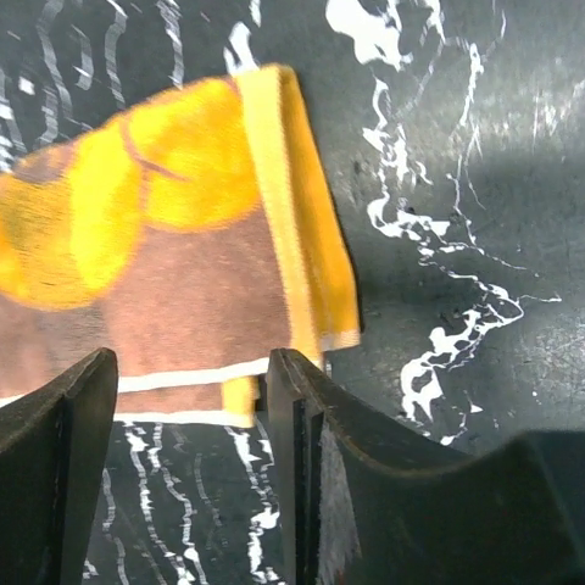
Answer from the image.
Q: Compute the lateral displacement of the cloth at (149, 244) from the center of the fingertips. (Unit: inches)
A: My estimate is 0.9in left.
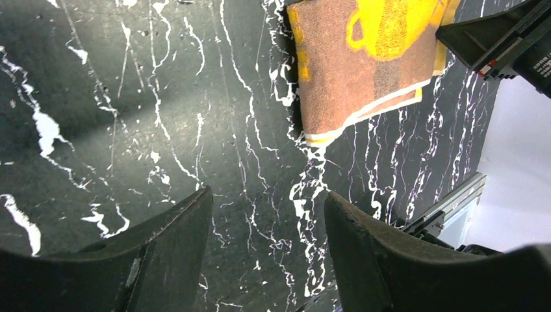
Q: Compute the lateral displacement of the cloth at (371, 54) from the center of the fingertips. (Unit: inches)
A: My estimate is 4.1in right.
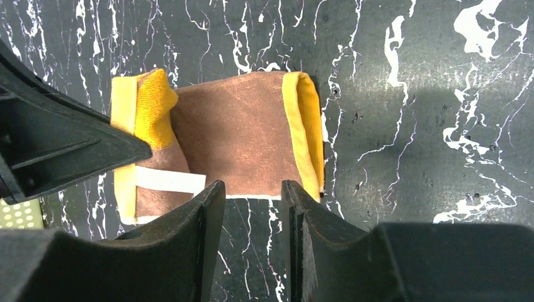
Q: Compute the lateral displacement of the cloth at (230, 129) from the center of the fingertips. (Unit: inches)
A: My estimate is 1.1in left.
